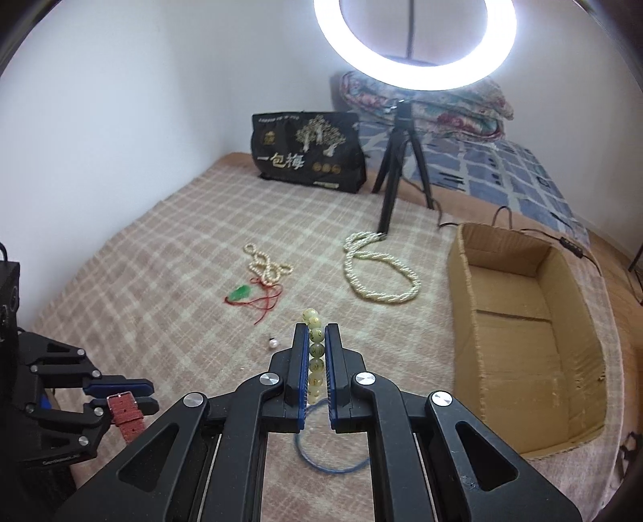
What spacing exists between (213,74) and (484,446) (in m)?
0.749

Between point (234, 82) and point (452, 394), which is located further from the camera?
point (234, 82)

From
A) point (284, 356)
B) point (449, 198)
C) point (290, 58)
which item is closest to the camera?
point (284, 356)

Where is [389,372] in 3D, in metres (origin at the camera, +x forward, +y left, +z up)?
(0.204, -0.067, -0.097)

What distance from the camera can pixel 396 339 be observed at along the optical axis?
22.8 cm

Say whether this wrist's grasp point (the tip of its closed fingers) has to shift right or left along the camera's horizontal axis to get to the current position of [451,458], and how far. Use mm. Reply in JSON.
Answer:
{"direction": "right", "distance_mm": 32}

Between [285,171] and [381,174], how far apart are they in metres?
0.188

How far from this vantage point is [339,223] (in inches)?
14.73

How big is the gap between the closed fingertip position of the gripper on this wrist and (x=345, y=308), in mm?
134

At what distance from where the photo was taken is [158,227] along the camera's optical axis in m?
0.407

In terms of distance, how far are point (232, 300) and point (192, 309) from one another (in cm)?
5.4

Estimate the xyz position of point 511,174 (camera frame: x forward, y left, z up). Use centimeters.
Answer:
(56.5, -62.0, 29.3)

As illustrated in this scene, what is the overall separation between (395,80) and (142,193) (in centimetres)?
54.2

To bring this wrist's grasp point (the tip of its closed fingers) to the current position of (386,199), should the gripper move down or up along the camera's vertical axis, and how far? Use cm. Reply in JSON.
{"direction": "up", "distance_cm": 13.3}

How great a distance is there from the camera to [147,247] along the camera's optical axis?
360 millimetres

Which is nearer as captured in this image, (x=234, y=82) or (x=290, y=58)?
(x=234, y=82)

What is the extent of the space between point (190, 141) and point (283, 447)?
63.8 cm

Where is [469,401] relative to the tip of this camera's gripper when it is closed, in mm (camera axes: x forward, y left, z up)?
(6, -110, -62)

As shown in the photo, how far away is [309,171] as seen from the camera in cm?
44.4

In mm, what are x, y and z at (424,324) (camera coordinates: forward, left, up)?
(236, -112, -60)

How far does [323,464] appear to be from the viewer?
149 millimetres

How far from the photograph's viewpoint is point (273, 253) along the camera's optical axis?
1.086 feet

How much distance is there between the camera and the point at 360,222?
14.60 inches

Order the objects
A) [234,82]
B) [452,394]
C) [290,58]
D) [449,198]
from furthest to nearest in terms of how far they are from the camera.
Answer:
[290,58], [234,82], [449,198], [452,394]

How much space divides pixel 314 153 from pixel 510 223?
0.392m

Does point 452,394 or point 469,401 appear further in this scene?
point 452,394

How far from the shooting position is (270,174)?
1.613 feet
